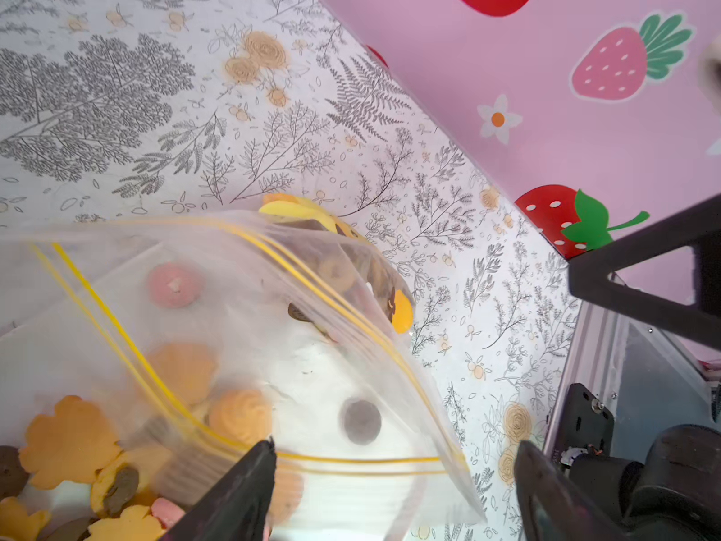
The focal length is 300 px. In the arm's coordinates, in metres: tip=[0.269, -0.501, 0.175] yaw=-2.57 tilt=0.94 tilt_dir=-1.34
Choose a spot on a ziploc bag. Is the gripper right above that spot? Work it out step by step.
Ziploc bag: at (280, 355)
Where the gripper would land: (312, 431)
Error right in the picture ≈ -0.029 m
Error up in the picture ≈ 0.049 m
Picture right, in the arm's axes = (cos(yaw), sin(yaw)) = (cos(-2.57), sin(-2.57)) = (-0.841, -0.541)
Picture up, in the arm's axes = (-sin(yaw), cos(yaw)) = (0.541, -0.841)
Move = error right × picture right + error up × picture up = -0.029 × (-0.841, -0.541) + 0.049 × (0.541, -0.841) = (0.051, -0.026) m
Goal = tip + move = (0.269, -0.501) + (0.051, -0.026) = (0.320, -0.527) m
Distance to move = √(0.051² + (-0.026)²) = 0.057 m
Lined up (within 0.02 m)? 0.057 ≥ 0.02, so no
